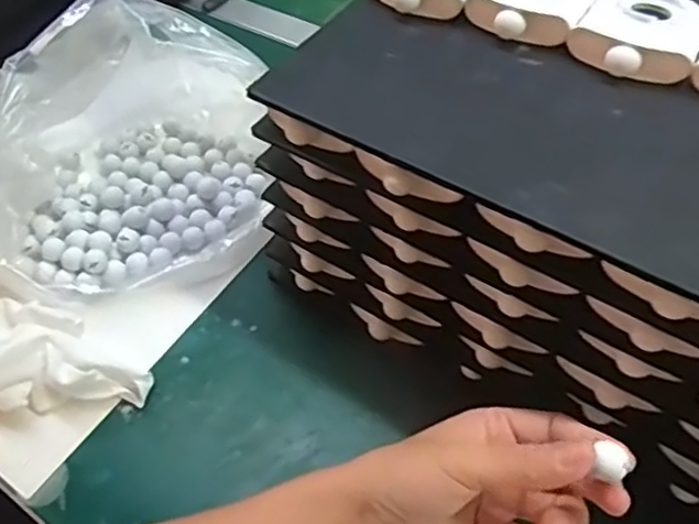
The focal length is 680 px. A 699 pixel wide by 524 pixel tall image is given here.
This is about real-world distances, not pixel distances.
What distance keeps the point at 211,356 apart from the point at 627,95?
0.28 m

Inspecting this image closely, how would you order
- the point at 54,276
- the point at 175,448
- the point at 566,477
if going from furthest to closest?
the point at 54,276 → the point at 175,448 → the point at 566,477

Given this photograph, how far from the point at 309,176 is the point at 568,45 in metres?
0.15

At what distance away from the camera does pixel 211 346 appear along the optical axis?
43.9 centimetres

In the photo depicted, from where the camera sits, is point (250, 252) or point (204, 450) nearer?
point (204, 450)

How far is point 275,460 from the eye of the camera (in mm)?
392

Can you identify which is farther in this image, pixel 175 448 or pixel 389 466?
pixel 175 448

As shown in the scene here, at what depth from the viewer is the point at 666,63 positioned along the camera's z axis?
0.35 m

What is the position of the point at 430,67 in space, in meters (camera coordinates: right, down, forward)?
(0.042, -0.103, 0.363)

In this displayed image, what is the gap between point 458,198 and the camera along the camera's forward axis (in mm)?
333

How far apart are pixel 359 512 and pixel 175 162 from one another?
0.31 meters

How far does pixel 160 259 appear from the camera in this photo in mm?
461

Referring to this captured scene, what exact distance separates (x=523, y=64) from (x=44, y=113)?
303mm

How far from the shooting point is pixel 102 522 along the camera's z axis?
0.36m

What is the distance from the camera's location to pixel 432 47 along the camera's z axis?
37.3 centimetres

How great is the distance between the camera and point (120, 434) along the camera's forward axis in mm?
395

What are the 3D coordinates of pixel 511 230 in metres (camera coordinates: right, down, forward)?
(0.071, -0.014, 0.317)

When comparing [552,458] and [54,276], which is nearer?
[552,458]

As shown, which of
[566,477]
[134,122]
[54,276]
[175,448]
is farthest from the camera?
[134,122]

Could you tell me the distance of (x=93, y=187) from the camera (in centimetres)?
49.7

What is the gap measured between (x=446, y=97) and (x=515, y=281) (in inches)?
3.85

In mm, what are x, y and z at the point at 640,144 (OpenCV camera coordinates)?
(132, -54, 330)

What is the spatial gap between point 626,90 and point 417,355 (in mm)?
228
